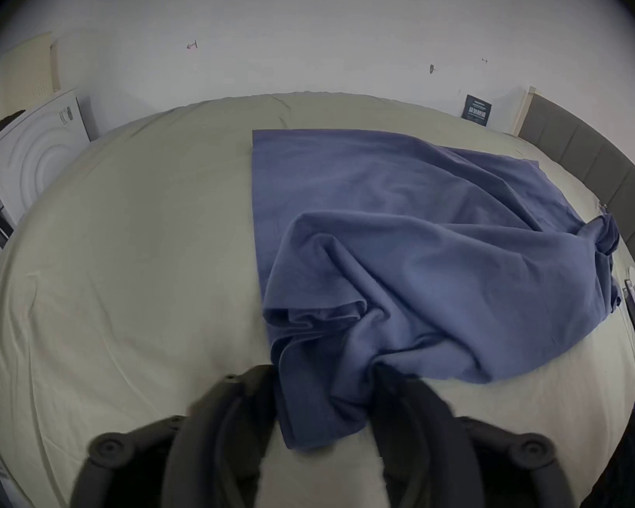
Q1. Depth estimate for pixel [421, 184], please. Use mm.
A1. 257

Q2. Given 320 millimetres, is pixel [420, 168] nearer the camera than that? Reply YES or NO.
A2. YES

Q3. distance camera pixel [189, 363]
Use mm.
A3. 105

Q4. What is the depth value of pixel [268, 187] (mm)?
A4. 207

